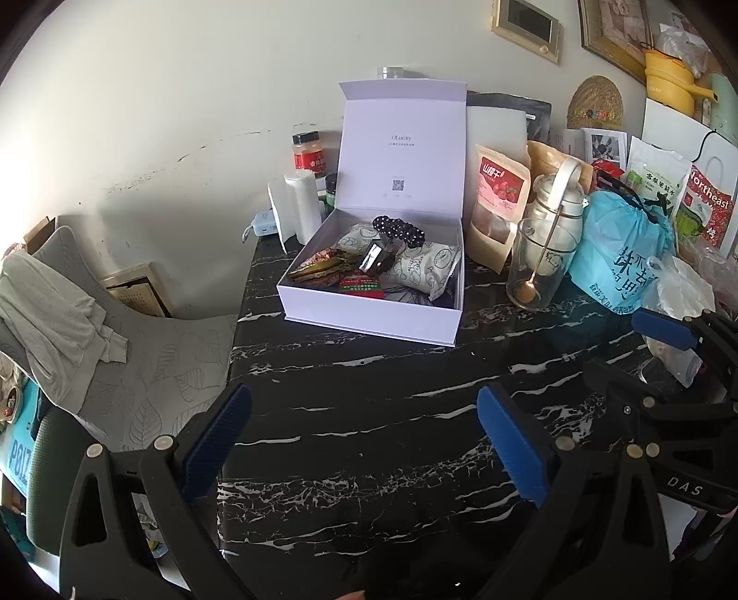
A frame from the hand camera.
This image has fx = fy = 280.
depth reading for the spot at (169, 150) (centimetres) = 53
estimated depth of the spot at (483, 282) (centimetres) = 42
camera-to-spot at (550, 181) distance (centimetres) = 34
larger camera distance the spot at (333, 113) or the spot at (539, 156) = spot at (333, 113)
larger camera distance the spot at (565, 346) or the spot at (493, 262) = spot at (493, 262)
